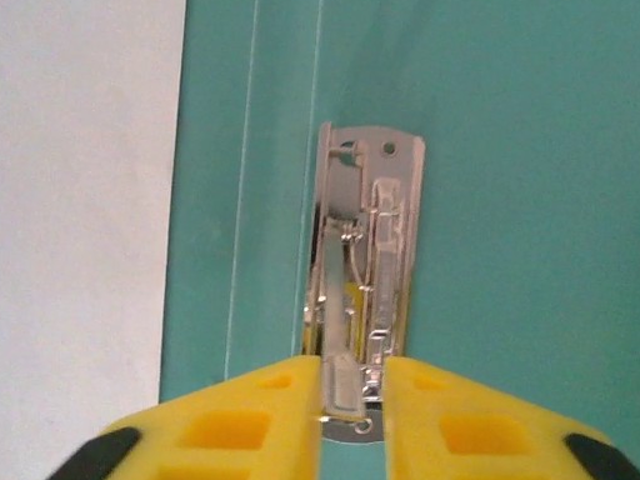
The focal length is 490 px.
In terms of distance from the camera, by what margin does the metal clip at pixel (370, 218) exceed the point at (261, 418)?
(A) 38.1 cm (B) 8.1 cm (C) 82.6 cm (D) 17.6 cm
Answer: (B)
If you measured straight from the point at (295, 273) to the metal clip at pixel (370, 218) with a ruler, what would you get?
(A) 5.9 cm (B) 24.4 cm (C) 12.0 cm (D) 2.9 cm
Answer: (D)
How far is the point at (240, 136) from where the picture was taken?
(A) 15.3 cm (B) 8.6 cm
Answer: (A)
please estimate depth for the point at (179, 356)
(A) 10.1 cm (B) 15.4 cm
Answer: (B)
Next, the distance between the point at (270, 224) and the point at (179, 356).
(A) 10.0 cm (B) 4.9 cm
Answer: (B)
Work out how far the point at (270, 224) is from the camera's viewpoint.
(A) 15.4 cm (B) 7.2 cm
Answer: (A)
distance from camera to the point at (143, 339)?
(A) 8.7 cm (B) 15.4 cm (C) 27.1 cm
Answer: (B)
